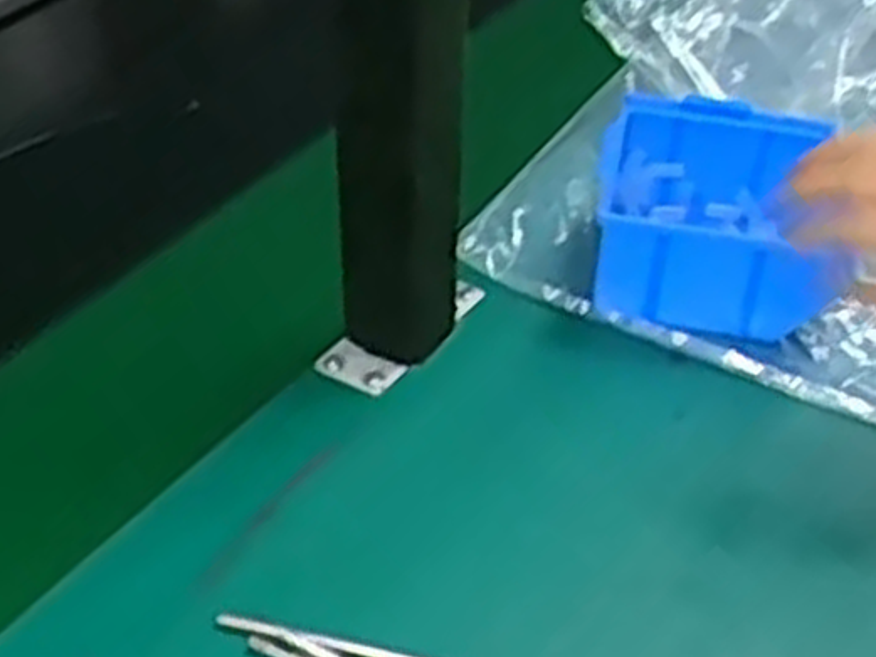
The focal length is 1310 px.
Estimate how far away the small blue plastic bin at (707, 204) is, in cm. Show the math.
Edges: (595, 262), (850, 262)
Physical size ≈ 14.0 cm
Size in pixels = 850 − 595 = 255 px
Distance = focal length × physical size ÷ size in pixels = 1310 × 14.0 ÷ 255 = 71.9 cm
